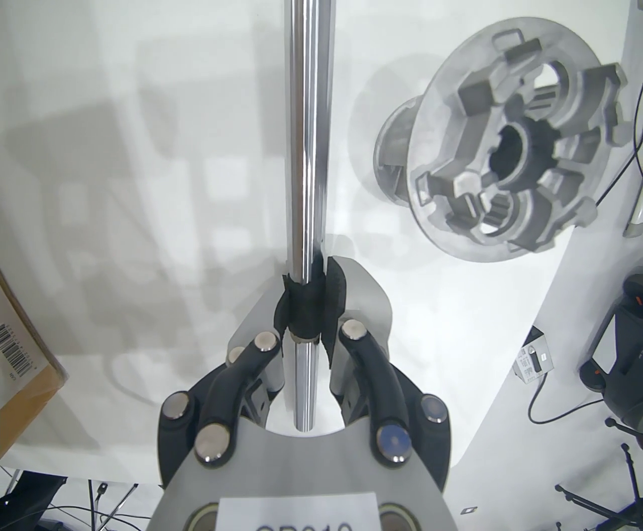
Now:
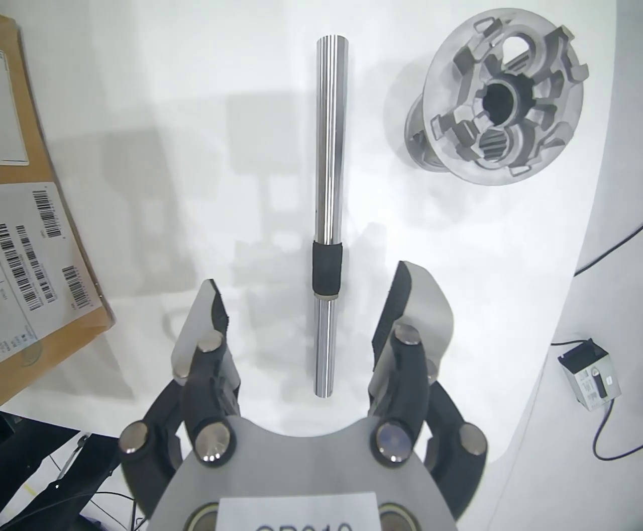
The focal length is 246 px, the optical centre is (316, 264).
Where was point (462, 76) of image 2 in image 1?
[468, 117]
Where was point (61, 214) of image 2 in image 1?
out of view
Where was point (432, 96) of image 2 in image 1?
[422, 143]
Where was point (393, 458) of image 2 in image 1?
on the gripper
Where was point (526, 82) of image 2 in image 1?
[548, 132]
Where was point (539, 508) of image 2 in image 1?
[482, 468]
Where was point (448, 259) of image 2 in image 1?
[416, 300]
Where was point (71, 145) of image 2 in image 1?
out of view
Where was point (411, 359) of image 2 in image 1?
on the gripper
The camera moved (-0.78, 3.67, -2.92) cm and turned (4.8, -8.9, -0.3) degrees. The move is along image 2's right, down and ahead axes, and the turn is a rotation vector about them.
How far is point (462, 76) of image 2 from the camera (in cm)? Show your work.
In image 1: (468, 117)
Lens distortion: too large to triangulate
Depth ≈ 7.9 cm
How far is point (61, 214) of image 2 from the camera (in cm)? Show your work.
In image 1: out of view, so can't triangulate
Depth ≈ 17.2 cm
